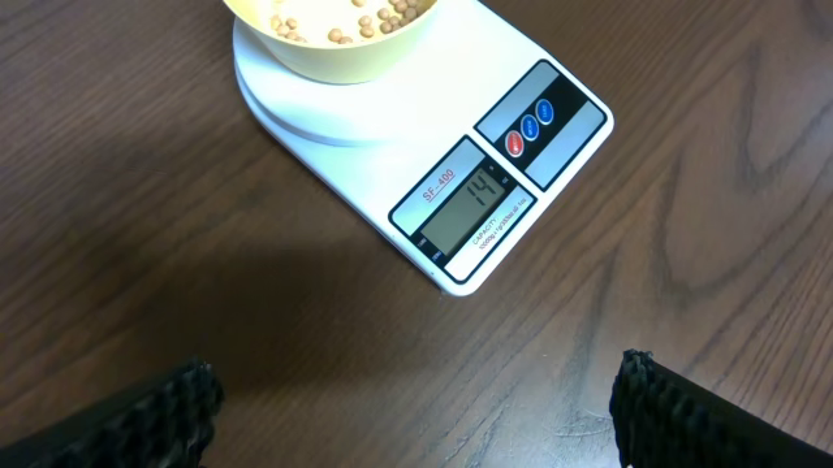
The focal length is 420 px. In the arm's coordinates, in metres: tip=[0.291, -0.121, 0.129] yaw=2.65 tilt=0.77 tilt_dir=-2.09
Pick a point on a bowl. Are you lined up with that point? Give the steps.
Bowl: pixel (336, 64)
Spot straight below the gripper: (411, 376)
Offset right in the image ≈ -0.039 m
Offset up in the image ≈ 0.145 m
Image right, in the arm's axes = (cos(yaw), sin(yaw)) = (cos(2.65), sin(2.65)) = (-0.882, 0.472)
Image up, in the arm's axes = (-sin(yaw), cos(yaw)) = (-0.472, -0.882)
Move = offset right × image right + offset up × image up = -0.039 × (-0.882, 0.472) + 0.145 × (-0.472, -0.882) = (-0.034, -0.146) m
Goal = tip + move = (0.291, -0.121) + (-0.034, -0.146) = (0.257, -0.267) m
Distance to move = √((-0.034)² + (-0.146)²) = 0.150 m
Lined up (within 0.02 m)? 0.150 ≥ 0.02, so no
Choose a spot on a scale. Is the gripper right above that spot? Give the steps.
Scale: pixel (449, 144)
Spot straight below the gripper: (411, 376)
Offset right in the image ≈ 0.020 m
Offset up in the image ≈ 0.124 m
Image right, in the arm's axes = (cos(yaw), sin(yaw)) = (cos(2.65), sin(2.65)) = (-0.882, 0.472)
Image up, in the arm's axes = (-sin(yaw), cos(yaw)) = (-0.472, -0.882)
Move = offset right × image right + offset up × image up = 0.020 × (-0.882, 0.472) + 0.124 × (-0.472, -0.882) = (-0.076, -0.100) m
Goal = tip + move = (0.291, -0.121) + (-0.076, -0.100) = (0.215, -0.221) m
Distance to move = √((-0.076)² + (-0.100)²) = 0.126 m
Lined up (within 0.02 m)? 0.126 ≥ 0.02, so no
